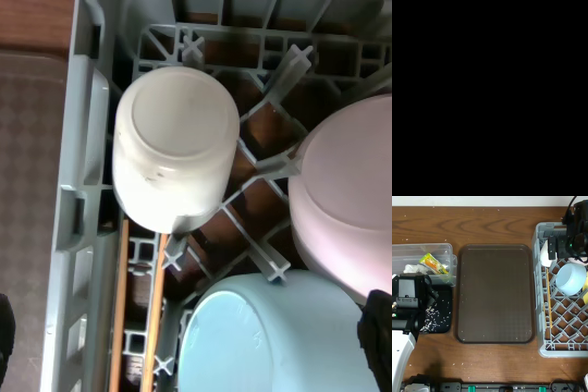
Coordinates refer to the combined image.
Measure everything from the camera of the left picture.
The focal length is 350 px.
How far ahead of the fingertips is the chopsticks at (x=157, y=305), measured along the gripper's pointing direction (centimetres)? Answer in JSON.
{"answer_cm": 12.0}
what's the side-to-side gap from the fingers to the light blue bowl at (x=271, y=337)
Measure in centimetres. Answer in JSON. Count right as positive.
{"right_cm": 3.9}
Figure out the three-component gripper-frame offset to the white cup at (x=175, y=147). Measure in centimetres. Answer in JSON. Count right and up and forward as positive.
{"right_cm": -0.3, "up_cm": 2.5, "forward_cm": 7.9}
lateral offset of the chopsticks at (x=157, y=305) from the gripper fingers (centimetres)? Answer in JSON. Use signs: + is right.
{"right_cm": -1.7}
